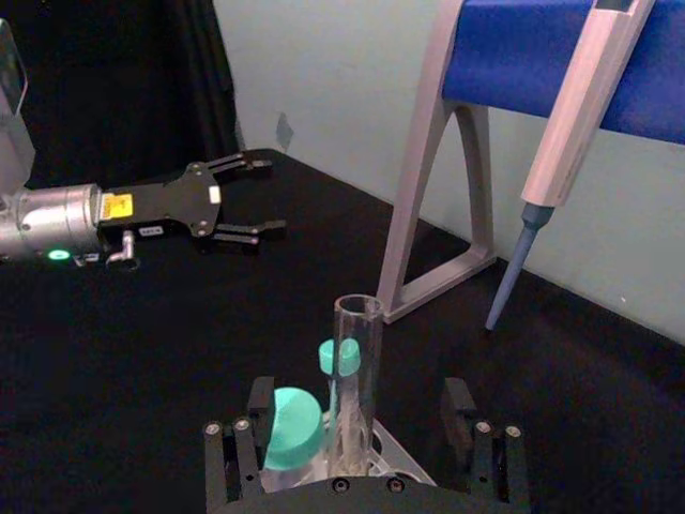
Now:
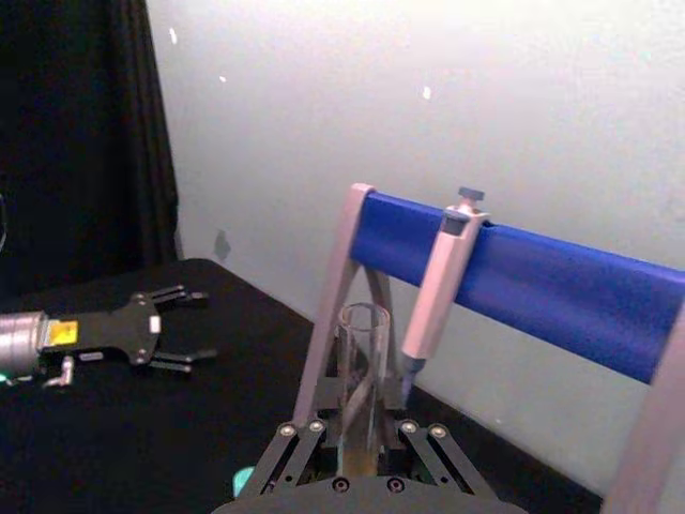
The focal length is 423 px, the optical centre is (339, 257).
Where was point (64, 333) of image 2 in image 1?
[120, 206]
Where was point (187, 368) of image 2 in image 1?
[255, 240]
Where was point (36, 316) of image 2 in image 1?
[87, 188]
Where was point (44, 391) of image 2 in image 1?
[120, 277]
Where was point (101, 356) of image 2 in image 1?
[161, 230]
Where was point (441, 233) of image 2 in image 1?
[593, 11]
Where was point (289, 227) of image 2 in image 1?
[357, 94]
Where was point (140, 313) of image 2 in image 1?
[198, 183]
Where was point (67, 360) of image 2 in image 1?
[127, 234]
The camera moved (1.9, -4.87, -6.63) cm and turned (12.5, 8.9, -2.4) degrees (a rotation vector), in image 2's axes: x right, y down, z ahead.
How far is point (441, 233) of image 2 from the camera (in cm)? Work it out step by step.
In image 1: (593, 11)
Lens distortion: small
Corrected for the turn = (593, 11) rotated by (-12.5, -8.9, 2.4) degrees = (500, 142)
Parallax in y = 142 - 233 = -91 px
Pixels from centre = 142 - 257 = -115 px
Depth = (focal length · move down - pixels from centre · move ahead) / parallax = (423 · (-4.87) - (-115) · (-6.63)) / (-91) = (-2060.01 - 762.45) / (-91) = -2822.46 / (-91) = 31.0 cm
